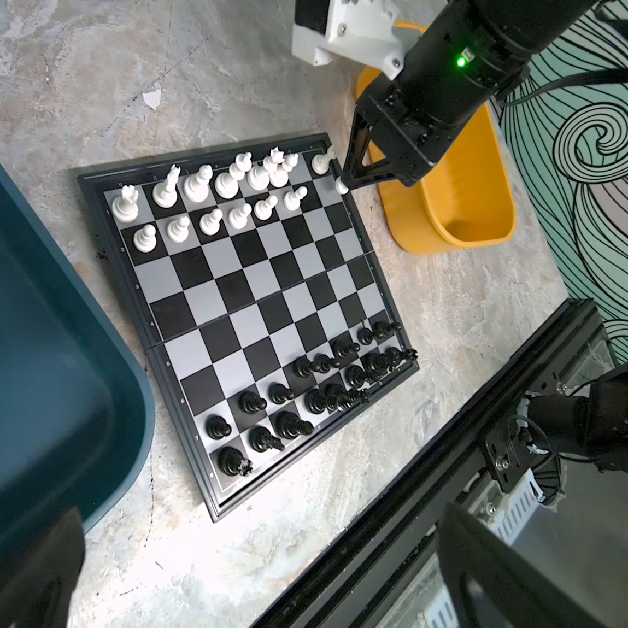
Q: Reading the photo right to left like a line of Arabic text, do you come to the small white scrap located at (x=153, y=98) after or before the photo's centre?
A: after
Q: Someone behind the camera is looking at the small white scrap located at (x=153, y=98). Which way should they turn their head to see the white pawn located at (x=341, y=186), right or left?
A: right
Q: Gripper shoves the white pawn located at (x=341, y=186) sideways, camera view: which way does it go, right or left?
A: right
